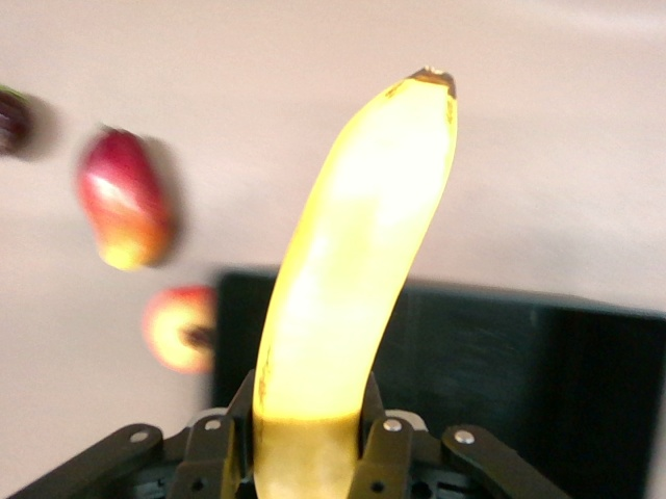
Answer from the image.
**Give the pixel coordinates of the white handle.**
no white handle visible

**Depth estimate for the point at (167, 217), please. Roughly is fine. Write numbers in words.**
thirty-six centimetres

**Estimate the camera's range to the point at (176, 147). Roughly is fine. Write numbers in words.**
thirty-seven centimetres

